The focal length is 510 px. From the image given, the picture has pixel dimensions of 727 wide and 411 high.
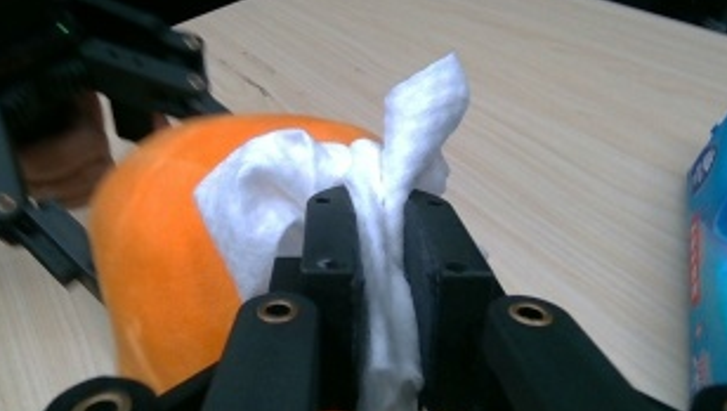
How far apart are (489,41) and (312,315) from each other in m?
0.457

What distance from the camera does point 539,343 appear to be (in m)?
0.064

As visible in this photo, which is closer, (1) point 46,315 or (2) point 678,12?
(1) point 46,315

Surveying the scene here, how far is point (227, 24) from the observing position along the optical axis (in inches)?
21.18

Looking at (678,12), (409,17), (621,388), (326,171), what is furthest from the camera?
(678,12)

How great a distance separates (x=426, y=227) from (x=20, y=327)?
0.940 feet

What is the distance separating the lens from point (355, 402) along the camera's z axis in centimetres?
8.1

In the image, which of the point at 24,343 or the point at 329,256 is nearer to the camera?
the point at 329,256

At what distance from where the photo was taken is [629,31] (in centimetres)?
47.2

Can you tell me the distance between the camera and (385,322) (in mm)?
85

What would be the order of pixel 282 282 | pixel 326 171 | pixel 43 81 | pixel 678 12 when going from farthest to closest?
1. pixel 678 12
2. pixel 43 81
3. pixel 326 171
4. pixel 282 282

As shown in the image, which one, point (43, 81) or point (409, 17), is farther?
point (409, 17)

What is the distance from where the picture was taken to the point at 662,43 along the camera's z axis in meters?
0.453

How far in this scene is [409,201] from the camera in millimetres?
99

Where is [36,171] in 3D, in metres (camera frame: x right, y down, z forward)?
(-0.135, -0.014, 0.200)

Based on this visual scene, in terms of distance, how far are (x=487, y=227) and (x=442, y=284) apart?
0.249 m

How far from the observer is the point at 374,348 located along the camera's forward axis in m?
0.081

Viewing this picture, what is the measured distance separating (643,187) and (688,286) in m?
0.074

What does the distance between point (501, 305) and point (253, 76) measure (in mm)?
425

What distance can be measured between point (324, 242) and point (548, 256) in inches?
9.64

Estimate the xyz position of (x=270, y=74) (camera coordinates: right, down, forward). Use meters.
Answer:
(-0.085, -0.119, 0.458)

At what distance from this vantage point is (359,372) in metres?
0.081

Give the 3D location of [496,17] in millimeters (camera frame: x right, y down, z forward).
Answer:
(129, -184, 507)
